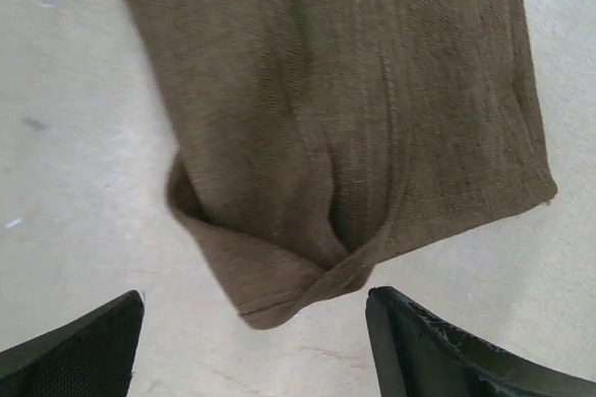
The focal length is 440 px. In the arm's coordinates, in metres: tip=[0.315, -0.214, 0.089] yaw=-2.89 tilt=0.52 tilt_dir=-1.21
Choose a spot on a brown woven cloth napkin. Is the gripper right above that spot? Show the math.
Brown woven cloth napkin: at (348, 81)
Spot straight below the gripper: (271, 251)
Gap right in the image ≈ 0.031 m
Gap up in the image ≈ 0.069 m
Image right, in the arm's axes = (cos(yaw), sin(yaw)) = (cos(-2.89), sin(-2.89)) = (-0.969, -0.249)
Image up, in the arm's axes = (-sin(yaw), cos(yaw)) = (0.249, -0.969)
Move = gap right × image right + gap up × image up = 0.031 × (-0.969, -0.249) + 0.069 × (0.249, -0.969) = (-0.013, -0.075) m
New position = tip + move = (0.315, -0.214) + (-0.013, -0.075) = (0.302, -0.289) m
Distance to move = √((-0.013)² + (-0.075)²) = 0.076 m
Lined up (within 0.02 m)? 0.076 ≥ 0.02, so no
